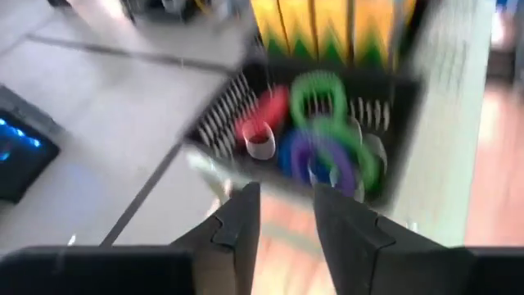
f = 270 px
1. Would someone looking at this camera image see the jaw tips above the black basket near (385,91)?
no
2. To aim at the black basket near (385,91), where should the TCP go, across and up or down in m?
right by 0.081, then up by 0.029
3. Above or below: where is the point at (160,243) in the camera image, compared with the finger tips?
below
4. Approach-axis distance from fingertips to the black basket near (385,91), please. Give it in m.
0.107
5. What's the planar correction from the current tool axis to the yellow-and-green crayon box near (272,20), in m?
left by 0.004, then up by 0.082
